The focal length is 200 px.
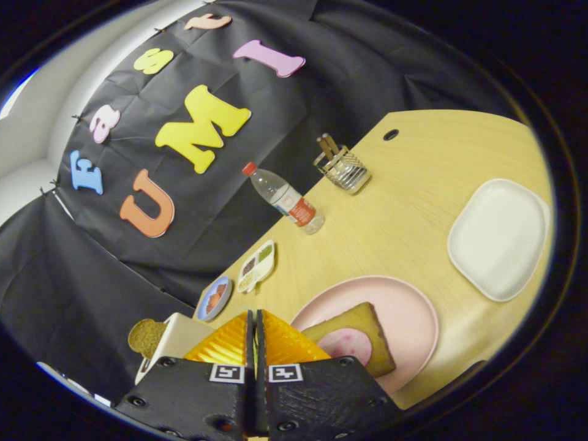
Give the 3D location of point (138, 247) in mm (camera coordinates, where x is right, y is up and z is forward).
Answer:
(-776, -159, 761)

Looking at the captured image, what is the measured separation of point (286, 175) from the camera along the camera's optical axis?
2.581ft

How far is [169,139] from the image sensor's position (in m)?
0.655

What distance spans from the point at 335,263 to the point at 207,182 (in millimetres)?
658

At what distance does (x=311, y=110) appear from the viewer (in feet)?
2.227

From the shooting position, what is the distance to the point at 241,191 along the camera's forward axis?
2.602ft

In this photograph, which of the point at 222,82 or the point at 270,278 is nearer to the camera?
the point at 270,278

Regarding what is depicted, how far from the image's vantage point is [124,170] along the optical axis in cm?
65.4

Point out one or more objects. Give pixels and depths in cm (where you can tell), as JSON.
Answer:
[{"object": "white tray", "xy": [500, 236]}, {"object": "pink slice", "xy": [349, 344]}, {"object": "toaster", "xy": [174, 340], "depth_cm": 19.8}, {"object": "pink plate", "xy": [410, 312], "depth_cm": 16.6}, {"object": "desk", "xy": [416, 153], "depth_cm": 37.1}, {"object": "bread slice", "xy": [145, 335], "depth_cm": 18.9}]

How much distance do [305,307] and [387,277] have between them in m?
0.129

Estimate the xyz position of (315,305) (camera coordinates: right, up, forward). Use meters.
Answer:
(0.037, -0.144, 0.268)

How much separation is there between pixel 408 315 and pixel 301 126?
0.774 m

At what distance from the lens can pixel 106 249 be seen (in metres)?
0.686

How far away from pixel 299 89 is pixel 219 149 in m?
0.449

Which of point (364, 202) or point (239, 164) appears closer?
point (364, 202)

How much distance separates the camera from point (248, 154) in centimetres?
73.8

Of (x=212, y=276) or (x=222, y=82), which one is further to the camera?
(x=212, y=276)

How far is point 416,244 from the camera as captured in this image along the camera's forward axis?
0.790ft
